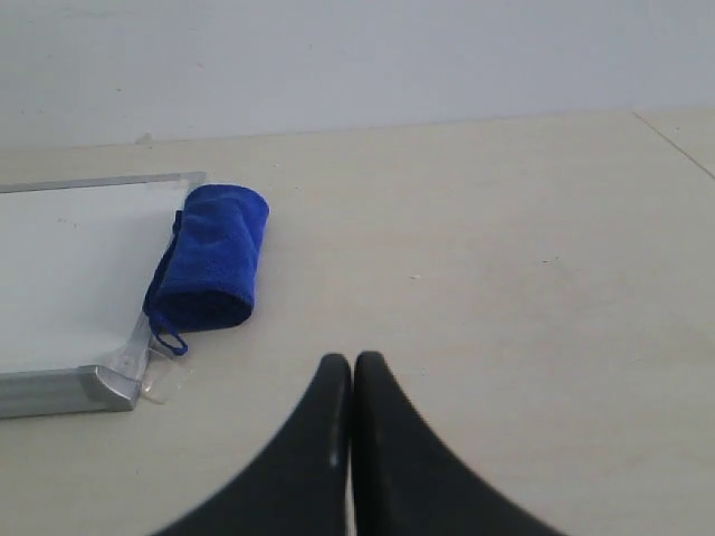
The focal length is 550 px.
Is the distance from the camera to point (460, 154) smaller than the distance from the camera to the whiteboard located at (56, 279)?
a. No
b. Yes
a. No
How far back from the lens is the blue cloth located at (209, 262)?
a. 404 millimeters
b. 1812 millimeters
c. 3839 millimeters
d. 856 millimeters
a. 404 millimeters
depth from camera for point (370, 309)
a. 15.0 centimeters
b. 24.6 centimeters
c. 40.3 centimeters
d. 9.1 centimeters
c. 40.3 centimeters
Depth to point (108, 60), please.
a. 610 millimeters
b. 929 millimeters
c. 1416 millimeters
a. 610 millimeters
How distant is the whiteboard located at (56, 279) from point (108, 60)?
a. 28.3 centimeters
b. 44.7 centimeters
a. 28.3 centimeters
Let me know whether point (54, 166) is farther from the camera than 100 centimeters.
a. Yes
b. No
b. No
